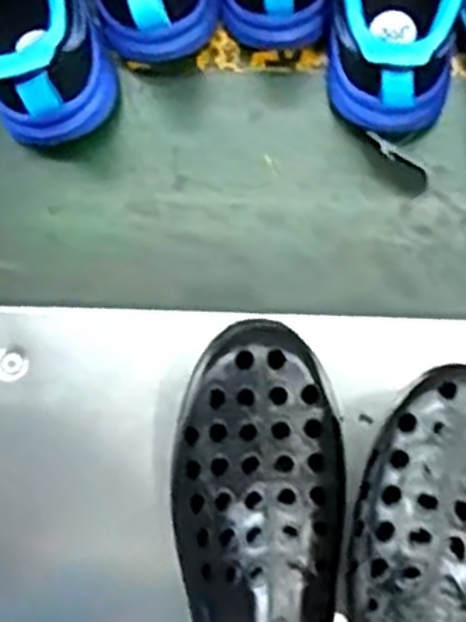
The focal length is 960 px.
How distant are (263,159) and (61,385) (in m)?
0.186

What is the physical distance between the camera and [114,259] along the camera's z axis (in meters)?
0.605

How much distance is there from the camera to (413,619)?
1.291 feet

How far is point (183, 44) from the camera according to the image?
0.597 m

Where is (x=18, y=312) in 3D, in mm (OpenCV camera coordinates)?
(-127, 0, 581)

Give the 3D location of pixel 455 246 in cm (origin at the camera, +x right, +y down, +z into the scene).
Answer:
(13.9, -4.0, 59.2)

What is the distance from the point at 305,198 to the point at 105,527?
235 millimetres

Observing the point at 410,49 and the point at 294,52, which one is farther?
the point at 294,52

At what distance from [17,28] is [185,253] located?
16.8 cm

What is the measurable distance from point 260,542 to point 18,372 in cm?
19.9

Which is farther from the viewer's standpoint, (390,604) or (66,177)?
(66,177)

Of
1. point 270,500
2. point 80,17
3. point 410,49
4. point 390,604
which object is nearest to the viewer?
point 390,604

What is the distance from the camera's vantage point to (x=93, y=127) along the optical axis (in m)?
0.596

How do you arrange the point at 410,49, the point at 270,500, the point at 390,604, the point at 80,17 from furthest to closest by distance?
the point at 80,17
the point at 410,49
the point at 270,500
the point at 390,604

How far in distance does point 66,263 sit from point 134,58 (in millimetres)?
138

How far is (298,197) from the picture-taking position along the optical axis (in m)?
0.603

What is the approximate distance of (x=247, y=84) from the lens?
61.5 cm

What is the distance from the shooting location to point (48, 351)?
0.578 metres

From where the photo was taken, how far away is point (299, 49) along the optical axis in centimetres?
61.1

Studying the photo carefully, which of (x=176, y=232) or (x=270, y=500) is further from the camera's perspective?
(x=176, y=232)

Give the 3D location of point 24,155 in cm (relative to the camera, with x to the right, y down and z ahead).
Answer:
(-13.4, -10.1, 62.1)

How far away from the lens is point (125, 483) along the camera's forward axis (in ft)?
1.937

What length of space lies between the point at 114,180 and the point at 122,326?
99mm
